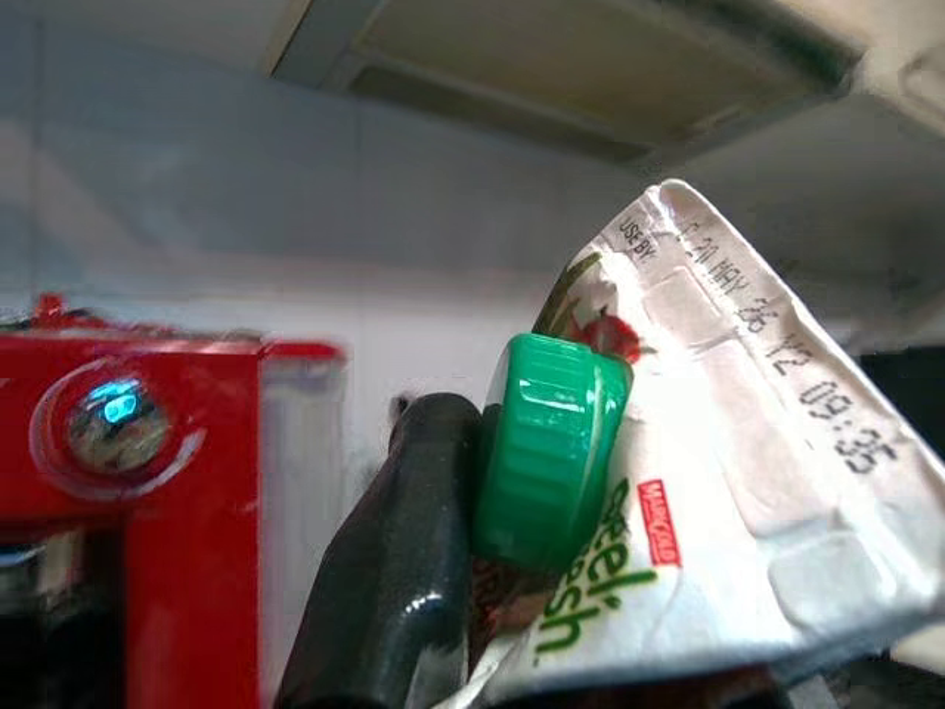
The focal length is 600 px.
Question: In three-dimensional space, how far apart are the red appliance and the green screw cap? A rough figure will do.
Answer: about 33 cm

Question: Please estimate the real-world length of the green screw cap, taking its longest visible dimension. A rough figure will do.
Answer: about 3 cm

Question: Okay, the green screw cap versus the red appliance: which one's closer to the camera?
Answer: the green screw cap

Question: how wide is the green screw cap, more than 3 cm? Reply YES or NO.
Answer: NO

